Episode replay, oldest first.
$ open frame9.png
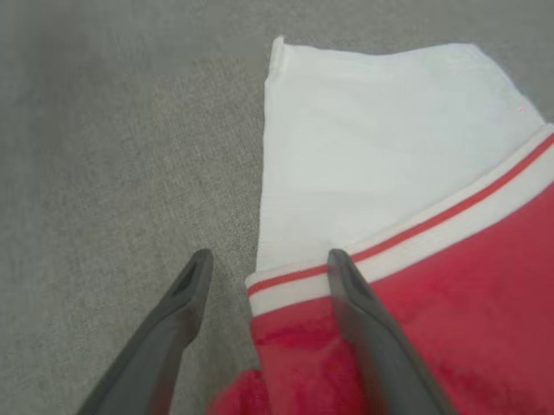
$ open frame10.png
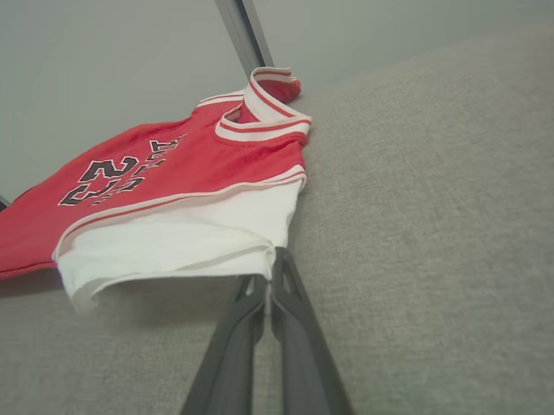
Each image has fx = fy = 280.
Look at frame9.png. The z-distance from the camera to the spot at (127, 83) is 16 centimetres.
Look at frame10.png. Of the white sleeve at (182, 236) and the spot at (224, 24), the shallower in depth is the white sleeve at (182, 236).
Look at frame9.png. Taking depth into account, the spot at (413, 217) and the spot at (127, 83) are 17 centimetres apart.
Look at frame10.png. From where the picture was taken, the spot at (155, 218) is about 17 centimetres away.
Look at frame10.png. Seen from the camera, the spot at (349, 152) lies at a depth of 20 centimetres.
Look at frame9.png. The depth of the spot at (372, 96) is 15 centimetres.
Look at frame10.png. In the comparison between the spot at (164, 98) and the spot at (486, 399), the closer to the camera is the spot at (486, 399).
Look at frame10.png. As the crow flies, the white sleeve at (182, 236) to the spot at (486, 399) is 14 centimetres.
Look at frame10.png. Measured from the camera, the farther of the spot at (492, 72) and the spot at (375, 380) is the spot at (492, 72).
